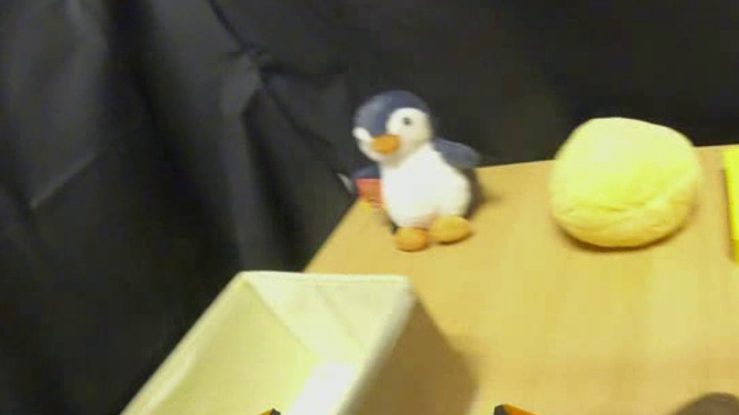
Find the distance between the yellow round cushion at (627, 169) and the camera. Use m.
roughly 0.394 meters
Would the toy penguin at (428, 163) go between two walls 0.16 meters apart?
yes
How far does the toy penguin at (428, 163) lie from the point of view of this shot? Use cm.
roughly 57.0 centimeters
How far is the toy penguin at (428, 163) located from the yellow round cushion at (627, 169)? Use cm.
roughly 25.7 centimeters
